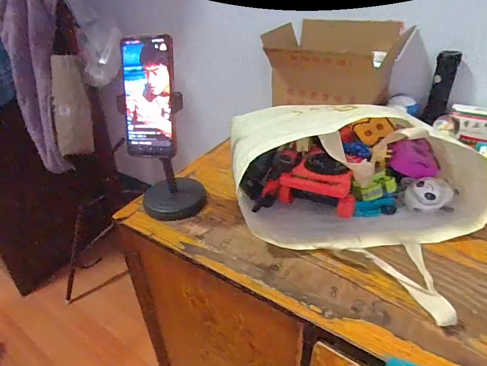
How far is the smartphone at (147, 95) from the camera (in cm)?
51.5
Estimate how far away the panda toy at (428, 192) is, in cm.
56.4
